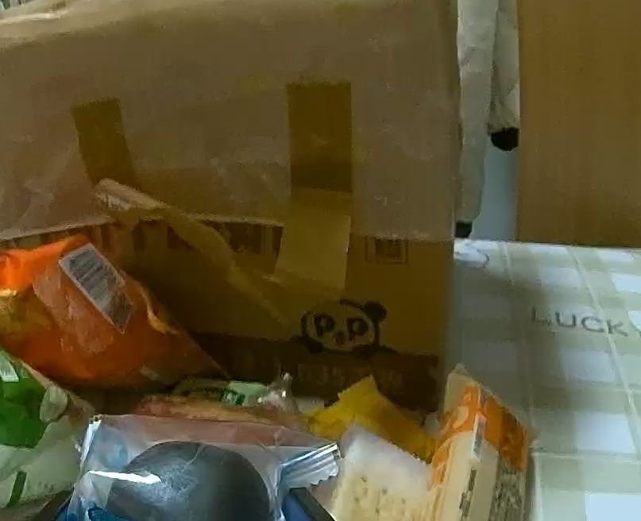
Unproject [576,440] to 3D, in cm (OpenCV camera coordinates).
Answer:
(14.2, 8.8, 28.7)

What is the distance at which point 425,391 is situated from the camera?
31.0cm

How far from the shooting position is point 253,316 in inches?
12.29

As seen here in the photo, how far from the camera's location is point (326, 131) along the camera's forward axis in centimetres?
26.0

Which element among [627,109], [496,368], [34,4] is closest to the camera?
[34,4]

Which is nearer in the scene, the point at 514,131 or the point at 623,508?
the point at 623,508

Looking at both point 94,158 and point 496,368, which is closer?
point 94,158

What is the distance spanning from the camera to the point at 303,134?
0.26 meters

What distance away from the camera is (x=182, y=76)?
0.26 m

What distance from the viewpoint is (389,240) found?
10.96 inches

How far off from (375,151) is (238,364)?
14.6 cm

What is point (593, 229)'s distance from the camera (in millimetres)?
648

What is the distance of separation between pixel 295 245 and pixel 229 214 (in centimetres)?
4.3

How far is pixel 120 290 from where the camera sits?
0.889 ft

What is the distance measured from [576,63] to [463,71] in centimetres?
22.8

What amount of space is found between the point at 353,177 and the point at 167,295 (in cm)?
12.4

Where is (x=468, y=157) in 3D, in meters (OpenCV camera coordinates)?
(0.226, -0.159, 0.872)

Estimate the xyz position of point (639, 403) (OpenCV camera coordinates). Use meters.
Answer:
(0.196, 0.074, 0.312)

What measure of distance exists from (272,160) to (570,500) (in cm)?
21.3

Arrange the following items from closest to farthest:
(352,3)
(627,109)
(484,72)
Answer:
(352,3) → (627,109) → (484,72)

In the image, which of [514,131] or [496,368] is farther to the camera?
[514,131]

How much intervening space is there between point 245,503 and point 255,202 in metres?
0.18

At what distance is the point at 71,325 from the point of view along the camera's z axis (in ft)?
0.83
